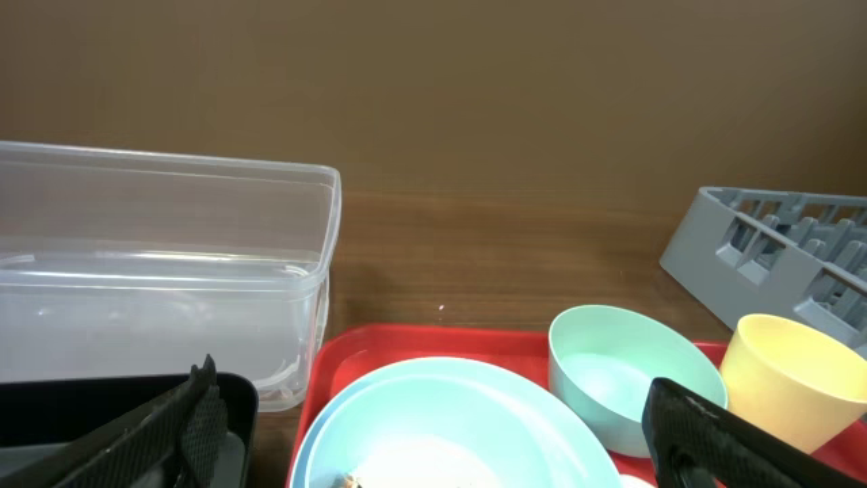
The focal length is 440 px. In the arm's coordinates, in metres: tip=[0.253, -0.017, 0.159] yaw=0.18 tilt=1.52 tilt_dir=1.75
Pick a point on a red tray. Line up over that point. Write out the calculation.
Red tray: pixel (377, 344)
Spot straight below the gripper: below the picture
Error right in the picture ~ -0.023 m
Error up in the picture ~ 0.200 m
Picture right, in the arm's axes = (cos(yaw), sin(yaw)) = (cos(0.18), sin(0.18)) = (0.984, 0.179)
Picture up, in the arm's axes = (-sin(yaw), cos(yaw)) = (-0.179, 0.984)
Move = error right * picture right + error up * picture up = -0.023 * (0.984, 0.179) + 0.200 * (-0.179, 0.984) = (-0.058, 0.193) m
New position = tip + move = (0.253, -0.017) + (-0.058, 0.193) = (0.195, 0.176) m
Length of the move = sqrt((-0.058)**2 + 0.193**2) = 0.202 m
Already lined up (within 0.02 m)? 0.202 >= 0.02, so no
